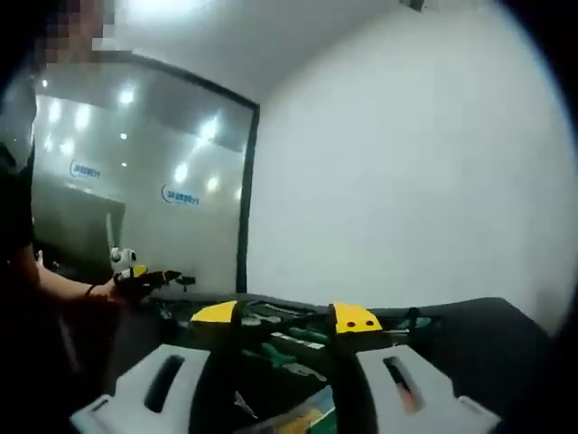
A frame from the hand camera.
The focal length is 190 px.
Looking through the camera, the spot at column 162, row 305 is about 354 mm away.
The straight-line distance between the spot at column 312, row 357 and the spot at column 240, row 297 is 758 mm.
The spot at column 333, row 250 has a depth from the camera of 722 mm.
